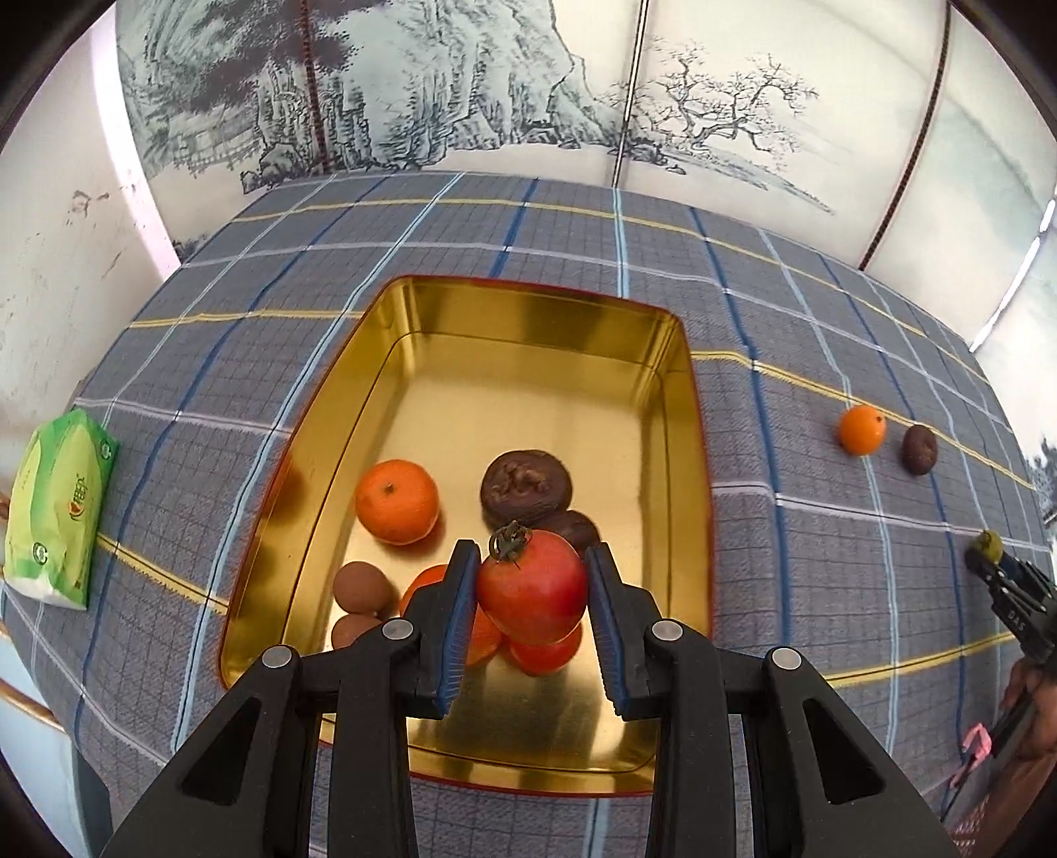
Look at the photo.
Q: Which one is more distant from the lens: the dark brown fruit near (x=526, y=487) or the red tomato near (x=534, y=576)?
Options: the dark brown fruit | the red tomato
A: the dark brown fruit
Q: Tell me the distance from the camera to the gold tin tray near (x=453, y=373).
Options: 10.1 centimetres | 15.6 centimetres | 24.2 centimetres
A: 24.2 centimetres
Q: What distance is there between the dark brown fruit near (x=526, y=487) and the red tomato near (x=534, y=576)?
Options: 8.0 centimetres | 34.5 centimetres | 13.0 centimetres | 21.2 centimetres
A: 8.0 centimetres
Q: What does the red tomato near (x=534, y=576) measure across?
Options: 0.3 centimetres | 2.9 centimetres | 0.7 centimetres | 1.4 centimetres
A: 2.9 centimetres
